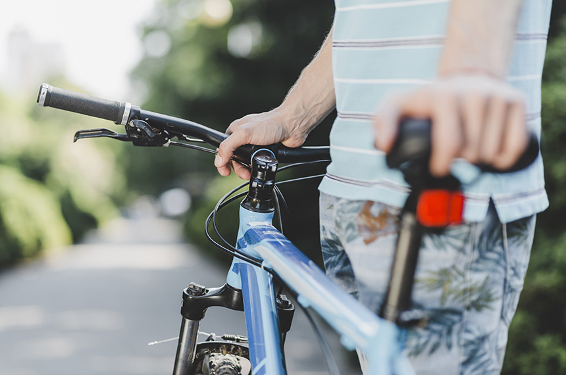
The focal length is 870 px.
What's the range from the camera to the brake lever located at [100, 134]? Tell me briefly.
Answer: From the lens, the brake lever located at [100, 134] is about 1.360 m away.
